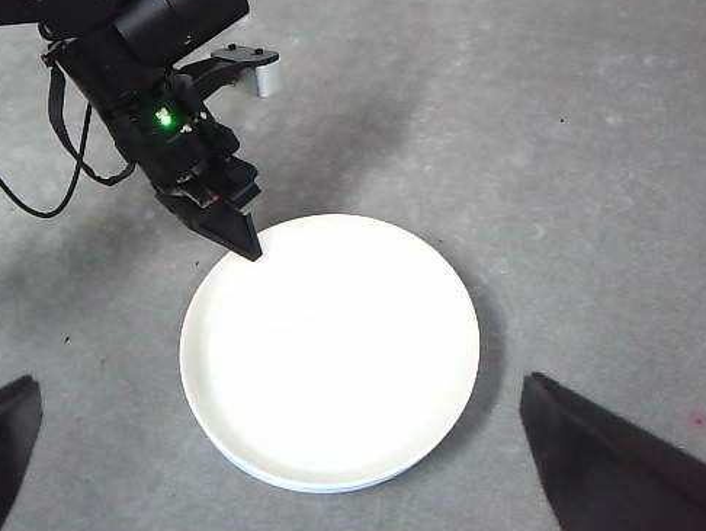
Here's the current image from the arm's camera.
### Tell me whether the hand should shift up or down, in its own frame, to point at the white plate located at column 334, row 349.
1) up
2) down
2

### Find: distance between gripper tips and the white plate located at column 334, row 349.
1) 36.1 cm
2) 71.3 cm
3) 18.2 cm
1

